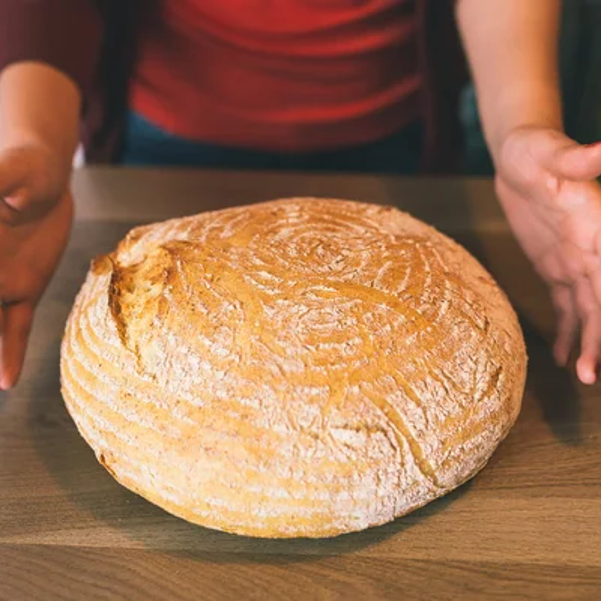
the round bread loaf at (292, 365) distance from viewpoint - 0.70 metres
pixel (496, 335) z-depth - 0.75 metres
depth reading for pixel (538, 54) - 0.92 metres
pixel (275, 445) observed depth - 0.68 metres
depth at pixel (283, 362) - 0.70 metres
